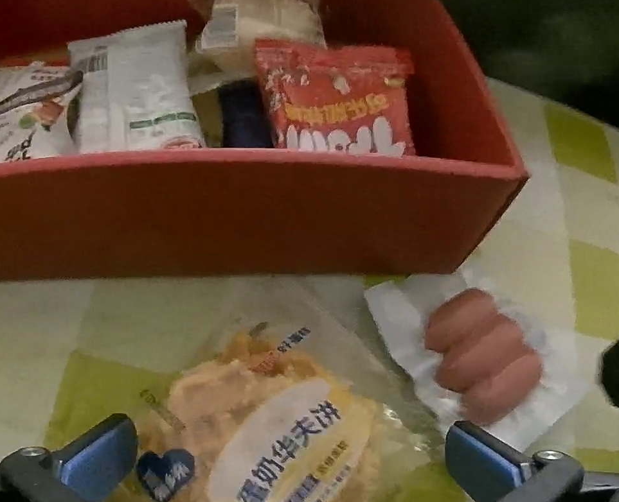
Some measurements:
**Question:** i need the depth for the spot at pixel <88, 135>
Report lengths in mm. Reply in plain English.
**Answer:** From where the picture was taken, the spot at pixel <88, 135> is about 200 mm away.

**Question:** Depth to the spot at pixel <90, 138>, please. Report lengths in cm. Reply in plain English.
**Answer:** Along the camera's viewing axis, the spot at pixel <90, 138> is 19.9 cm out.

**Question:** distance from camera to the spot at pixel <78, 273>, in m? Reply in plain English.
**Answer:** The spot at pixel <78, 273> is at a depth of 0.181 m.

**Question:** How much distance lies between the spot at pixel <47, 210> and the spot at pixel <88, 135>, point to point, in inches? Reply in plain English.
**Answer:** The distance from the spot at pixel <47, 210> to the spot at pixel <88, 135> is 2.7 in.

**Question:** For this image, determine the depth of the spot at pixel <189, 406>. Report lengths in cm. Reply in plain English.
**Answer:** The spot at pixel <189, 406> is at a depth of 14.3 cm.

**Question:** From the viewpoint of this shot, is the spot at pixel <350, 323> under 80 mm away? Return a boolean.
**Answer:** false

